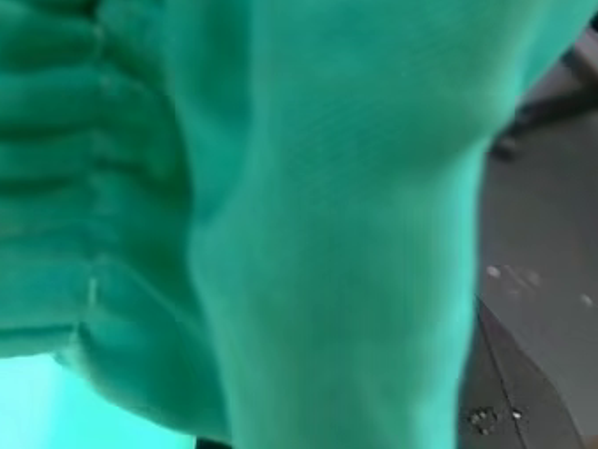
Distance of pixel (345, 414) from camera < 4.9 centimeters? No
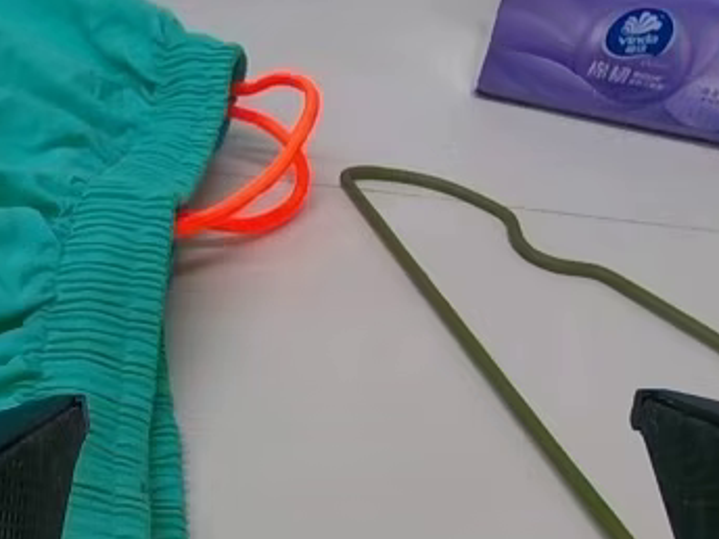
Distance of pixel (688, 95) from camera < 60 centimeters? Yes
